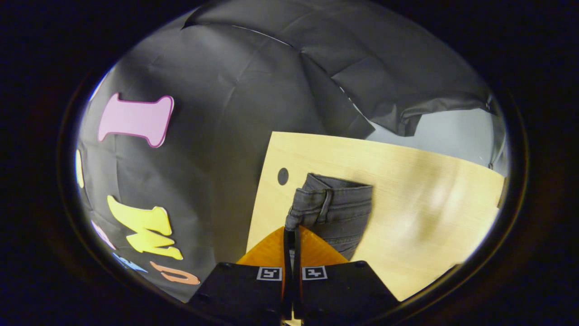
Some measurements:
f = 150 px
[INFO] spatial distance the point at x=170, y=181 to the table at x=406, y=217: 57 centimetres
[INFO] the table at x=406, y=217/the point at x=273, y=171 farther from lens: The point at x=273, y=171
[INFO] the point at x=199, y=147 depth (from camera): 38 centimetres
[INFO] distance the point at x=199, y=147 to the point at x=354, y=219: 45 centimetres
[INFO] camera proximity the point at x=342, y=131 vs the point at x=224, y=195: The point at x=224, y=195
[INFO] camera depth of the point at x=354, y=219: 20 centimetres
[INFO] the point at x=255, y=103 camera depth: 46 centimetres
